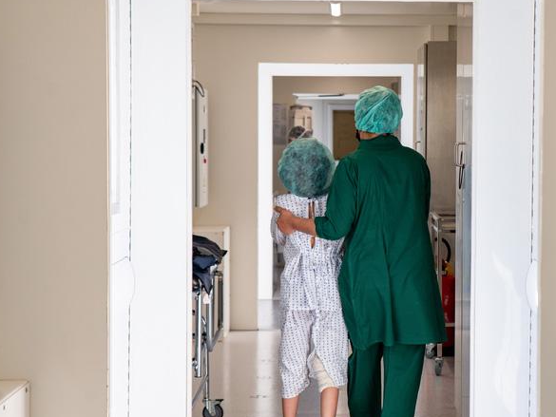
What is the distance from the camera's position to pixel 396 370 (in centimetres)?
474

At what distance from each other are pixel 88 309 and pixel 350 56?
5.64 meters

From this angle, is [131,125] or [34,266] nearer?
[34,266]

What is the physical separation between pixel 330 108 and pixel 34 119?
41.8ft

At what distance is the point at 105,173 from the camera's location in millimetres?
2964

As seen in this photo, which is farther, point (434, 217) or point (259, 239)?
point (259, 239)

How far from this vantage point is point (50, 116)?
296 cm

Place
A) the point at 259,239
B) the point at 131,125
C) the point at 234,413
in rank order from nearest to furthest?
the point at 131,125 < the point at 234,413 < the point at 259,239

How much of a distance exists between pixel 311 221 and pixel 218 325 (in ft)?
7.70

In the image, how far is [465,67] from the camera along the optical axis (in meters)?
4.76

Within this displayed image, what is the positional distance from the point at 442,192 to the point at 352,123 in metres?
8.45

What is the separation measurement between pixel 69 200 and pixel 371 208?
2000mm

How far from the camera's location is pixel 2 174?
2.97 metres

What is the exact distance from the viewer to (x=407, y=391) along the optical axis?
475 cm

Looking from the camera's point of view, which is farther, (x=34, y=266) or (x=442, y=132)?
(x=442, y=132)

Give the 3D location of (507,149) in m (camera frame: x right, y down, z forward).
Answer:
(0.95, -0.24, 4.19)

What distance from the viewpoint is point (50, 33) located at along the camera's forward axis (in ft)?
9.70

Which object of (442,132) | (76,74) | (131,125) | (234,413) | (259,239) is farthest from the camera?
(259,239)

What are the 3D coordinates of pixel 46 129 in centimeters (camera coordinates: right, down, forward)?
(-65, -22, 296)

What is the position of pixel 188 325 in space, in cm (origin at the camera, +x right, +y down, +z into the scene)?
(-37, 49, 428)

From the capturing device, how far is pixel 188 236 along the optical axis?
4.28 meters

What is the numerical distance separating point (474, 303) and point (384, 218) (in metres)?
0.65

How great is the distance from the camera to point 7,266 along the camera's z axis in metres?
2.97
